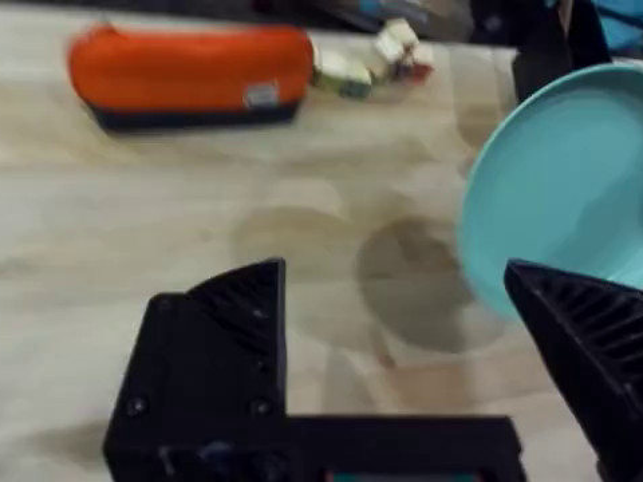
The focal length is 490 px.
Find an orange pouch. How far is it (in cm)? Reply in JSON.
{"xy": [190, 74], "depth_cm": 44.1}
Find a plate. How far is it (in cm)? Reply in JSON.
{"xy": [584, 174], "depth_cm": 33.0}
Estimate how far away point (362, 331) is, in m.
0.465
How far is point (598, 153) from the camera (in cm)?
32.4
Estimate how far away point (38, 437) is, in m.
0.363
